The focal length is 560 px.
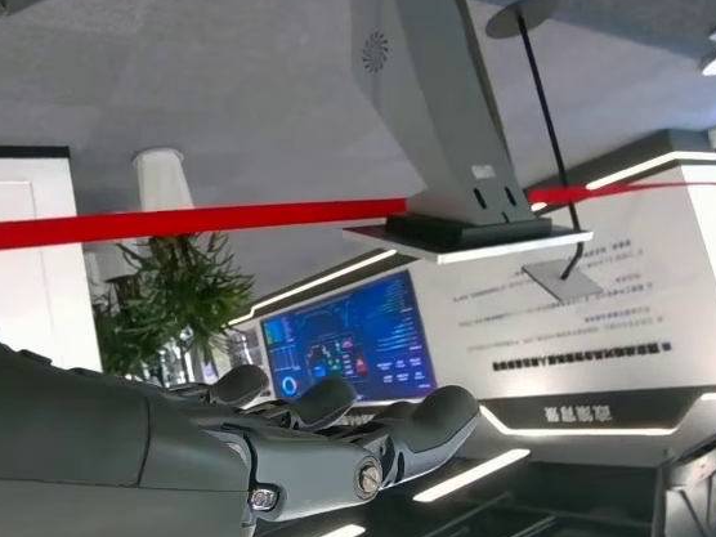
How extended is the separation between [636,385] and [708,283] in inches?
42.13

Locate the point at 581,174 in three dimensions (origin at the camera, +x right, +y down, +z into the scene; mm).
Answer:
(2031, -859, 5281)

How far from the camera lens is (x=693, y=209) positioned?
473.7 centimetres

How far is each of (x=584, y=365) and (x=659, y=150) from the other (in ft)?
6.655

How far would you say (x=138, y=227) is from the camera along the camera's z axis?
38.81 inches

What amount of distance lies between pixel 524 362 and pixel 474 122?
4.982 metres

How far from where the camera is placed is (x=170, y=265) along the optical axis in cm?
264.7

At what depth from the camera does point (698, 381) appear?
4.807 meters

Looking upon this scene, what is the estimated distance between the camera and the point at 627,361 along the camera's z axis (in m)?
5.152

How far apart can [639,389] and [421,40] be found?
4784 millimetres

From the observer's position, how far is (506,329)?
5993 mm

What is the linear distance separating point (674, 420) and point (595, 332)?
0.950 metres

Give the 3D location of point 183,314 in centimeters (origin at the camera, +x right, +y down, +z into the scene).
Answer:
(-84.2, 22.3, 260.2)

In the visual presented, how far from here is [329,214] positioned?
4.073 feet

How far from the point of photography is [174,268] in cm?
264.8

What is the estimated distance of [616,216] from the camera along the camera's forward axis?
16.940ft

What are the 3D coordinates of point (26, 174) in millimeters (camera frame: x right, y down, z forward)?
(-1431, -407, 2274)
